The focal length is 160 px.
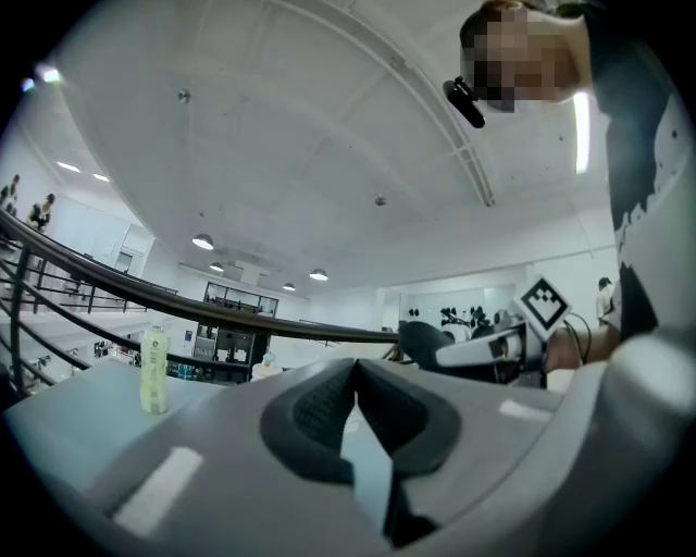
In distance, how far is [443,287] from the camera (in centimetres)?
436.3

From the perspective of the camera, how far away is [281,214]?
13.104ft

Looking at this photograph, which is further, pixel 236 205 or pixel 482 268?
pixel 236 205

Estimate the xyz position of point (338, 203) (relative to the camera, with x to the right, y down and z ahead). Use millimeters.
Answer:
(-268, -1666, 3490)

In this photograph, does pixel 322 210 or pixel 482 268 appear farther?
pixel 322 210

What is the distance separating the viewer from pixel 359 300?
5.085 m

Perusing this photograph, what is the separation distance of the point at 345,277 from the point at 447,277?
317.8 cm

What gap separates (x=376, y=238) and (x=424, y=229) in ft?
4.754

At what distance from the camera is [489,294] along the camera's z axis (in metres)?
3.585

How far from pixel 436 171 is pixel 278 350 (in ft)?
27.121

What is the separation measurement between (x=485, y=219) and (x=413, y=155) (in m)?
1.834

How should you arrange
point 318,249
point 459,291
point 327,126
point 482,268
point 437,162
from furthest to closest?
point 318,249
point 459,291
point 482,268
point 437,162
point 327,126

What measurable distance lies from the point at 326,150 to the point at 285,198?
1606mm

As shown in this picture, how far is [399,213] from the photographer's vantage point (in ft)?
11.598

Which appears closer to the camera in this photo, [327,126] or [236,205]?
[327,126]

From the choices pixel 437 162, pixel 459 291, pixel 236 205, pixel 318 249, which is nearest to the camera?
pixel 437 162

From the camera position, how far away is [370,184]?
9.476 ft

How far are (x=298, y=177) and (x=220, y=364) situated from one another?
335.6 cm

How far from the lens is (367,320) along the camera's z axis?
4.672 m

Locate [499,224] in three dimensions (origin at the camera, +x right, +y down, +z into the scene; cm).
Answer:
(272.2, -97.7, 230.6)

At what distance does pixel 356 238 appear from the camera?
473.3cm

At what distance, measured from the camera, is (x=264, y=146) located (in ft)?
7.151

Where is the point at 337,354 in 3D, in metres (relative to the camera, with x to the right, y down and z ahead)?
(-0.222, 1.301, 2.639)
